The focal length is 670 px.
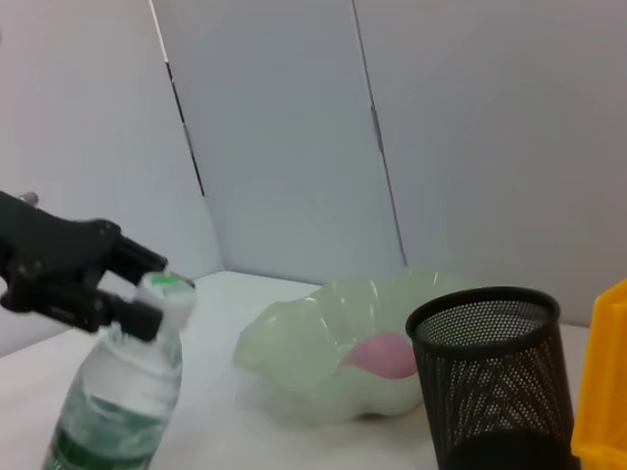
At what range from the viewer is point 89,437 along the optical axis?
0.378 metres

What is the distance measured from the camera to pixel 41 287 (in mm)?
369

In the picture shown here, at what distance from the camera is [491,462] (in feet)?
1.158

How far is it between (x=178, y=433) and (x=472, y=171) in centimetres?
33.9

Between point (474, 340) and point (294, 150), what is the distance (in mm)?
445

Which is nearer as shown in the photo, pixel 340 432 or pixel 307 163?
pixel 340 432

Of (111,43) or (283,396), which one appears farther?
(111,43)

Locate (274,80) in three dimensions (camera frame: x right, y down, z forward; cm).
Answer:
(-4.5, -18.0, 78.0)

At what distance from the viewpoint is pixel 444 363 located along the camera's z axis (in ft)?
1.140

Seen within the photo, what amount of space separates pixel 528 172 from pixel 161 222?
57.9 cm

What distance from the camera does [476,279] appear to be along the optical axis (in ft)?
2.121

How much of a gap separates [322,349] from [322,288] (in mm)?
61

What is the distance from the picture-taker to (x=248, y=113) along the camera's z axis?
0.845 metres

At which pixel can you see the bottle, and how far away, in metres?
[110,423], 0.378 metres

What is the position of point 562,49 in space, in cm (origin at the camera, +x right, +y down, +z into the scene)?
(18.5, -13.9, 50.7)

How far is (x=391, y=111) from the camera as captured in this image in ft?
2.157

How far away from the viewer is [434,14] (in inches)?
22.91

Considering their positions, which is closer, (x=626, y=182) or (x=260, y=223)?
(x=626, y=182)
